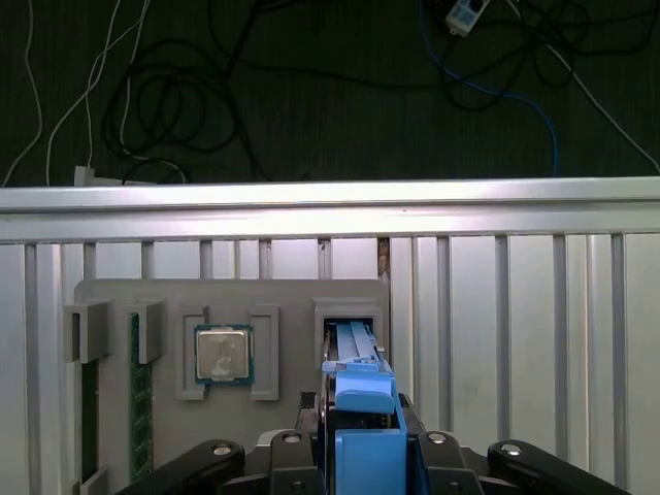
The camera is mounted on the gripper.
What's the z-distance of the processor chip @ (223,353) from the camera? 10.2 in
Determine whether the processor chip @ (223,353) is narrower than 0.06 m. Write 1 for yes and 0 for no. 1
